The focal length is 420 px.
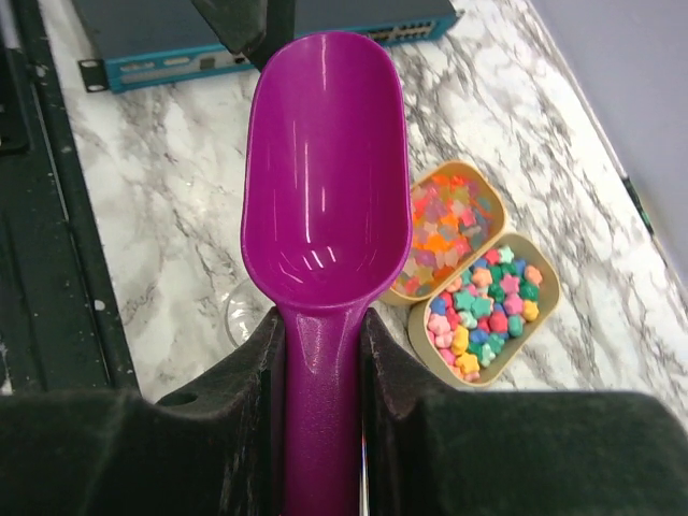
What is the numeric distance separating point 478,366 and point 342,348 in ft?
1.12

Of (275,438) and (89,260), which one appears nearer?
(275,438)

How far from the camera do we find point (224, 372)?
9.2 centimetres

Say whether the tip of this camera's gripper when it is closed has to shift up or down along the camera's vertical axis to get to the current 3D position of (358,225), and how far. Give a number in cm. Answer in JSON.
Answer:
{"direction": "up", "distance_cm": 3.3}

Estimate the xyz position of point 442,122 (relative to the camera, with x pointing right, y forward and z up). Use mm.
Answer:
(125, 552, 183)

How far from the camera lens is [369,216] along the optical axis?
0.15 m

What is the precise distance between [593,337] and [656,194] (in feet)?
0.92

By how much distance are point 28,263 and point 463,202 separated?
427 millimetres

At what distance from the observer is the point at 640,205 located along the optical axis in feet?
2.11

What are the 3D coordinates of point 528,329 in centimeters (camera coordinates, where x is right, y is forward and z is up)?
(19.8, 45.9, -7.5)

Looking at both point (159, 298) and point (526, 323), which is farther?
point (526, 323)

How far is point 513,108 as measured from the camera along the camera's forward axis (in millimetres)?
610

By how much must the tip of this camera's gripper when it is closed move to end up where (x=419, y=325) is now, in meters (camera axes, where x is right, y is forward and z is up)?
(0.076, 0.263, -0.043)

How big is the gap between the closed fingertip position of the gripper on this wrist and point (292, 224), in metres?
0.04

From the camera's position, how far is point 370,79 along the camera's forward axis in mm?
167

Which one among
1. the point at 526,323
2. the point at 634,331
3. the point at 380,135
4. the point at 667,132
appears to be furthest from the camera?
the point at 667,132

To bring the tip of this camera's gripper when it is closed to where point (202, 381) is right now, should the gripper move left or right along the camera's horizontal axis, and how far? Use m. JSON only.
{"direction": "left", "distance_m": 0.024}

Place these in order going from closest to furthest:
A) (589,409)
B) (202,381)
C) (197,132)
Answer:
(589,409), (202,381), (197,132)

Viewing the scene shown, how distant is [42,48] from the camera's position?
1.322 ft

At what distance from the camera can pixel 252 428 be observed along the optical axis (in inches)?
2.87

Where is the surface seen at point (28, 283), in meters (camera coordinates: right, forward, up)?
(-0.259, 0.338, -0.018)

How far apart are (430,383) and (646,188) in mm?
734

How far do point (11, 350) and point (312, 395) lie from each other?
323mm

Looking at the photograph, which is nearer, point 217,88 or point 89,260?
point 89,260

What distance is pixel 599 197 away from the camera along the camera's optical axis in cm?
61.6

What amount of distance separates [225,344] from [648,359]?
1.763 ft

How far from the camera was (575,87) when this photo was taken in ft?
2.23
